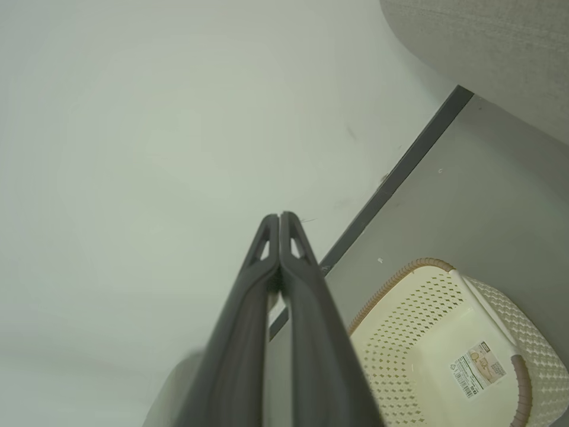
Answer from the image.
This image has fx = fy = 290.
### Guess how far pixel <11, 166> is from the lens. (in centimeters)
Around 51.5 centimeters.

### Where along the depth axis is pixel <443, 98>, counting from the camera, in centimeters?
Around 58.4 centimeters.

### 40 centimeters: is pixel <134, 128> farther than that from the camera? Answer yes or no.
Yes.

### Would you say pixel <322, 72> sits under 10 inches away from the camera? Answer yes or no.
No.

